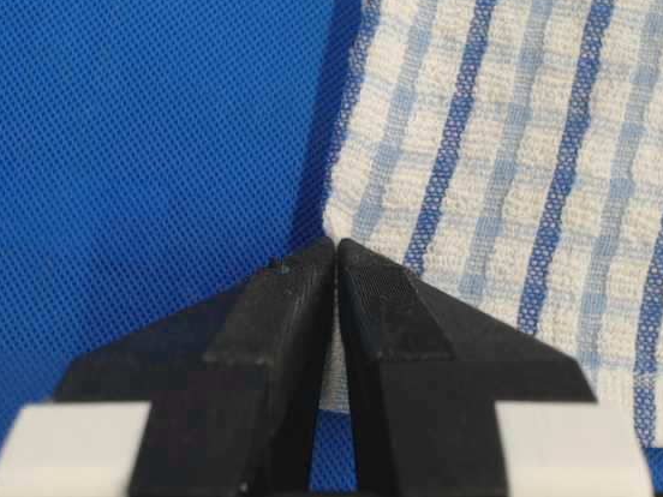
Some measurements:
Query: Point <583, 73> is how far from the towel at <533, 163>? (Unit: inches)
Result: ~1.0 inches
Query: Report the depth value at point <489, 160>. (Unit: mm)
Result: ~178 millimetres
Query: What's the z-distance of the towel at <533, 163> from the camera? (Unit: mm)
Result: ~178 millimetres
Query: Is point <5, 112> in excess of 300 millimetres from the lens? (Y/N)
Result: N
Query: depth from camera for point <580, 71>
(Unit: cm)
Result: ~18.2 centimetres
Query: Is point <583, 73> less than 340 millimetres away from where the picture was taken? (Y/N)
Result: Y
